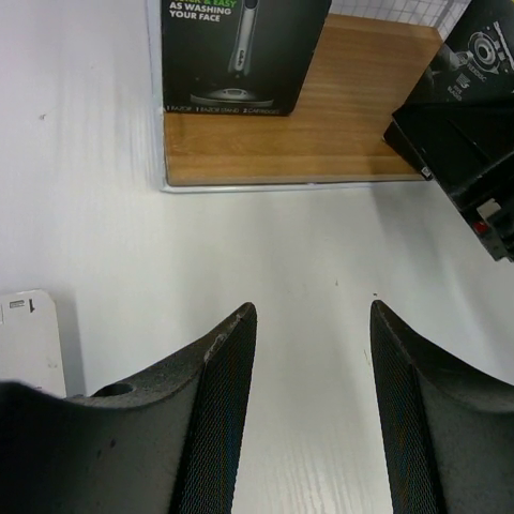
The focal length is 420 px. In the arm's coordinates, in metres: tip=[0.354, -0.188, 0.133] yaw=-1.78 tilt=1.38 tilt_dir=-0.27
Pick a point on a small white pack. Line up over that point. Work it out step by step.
Small white pack: pixel (8, 337)
Going straight down, the gripper lands at: (252, 381)
Error right in the picture ≈ -0.125 m
Error up in the picture ≈ 0.008 m
Picture right, in the arm's axes = (cos(yaw), sin(yaw)) = (cos(-1.78), sin(-1.78)) = (-0.208, -0.978)
Picture up, in the arm's axes = (-sin(yaw), cos(yaw)) = (0.978, -0.208)
Move = error right × picture right + error up × picture up = -0.125 × (-0.208, -0.978) + 0.008 × (0.978, -0.208) = (0.034, 0.121) m
New position = tip + move = (0.354, -0.188) + (0.034, 0.121) = (0.388, -0.067) m
Length of the move = √(0.034² + 0.121²) = 0.126 m
Already lined up (within 0.02 m)? 0.126 ≥ 0.02, so no
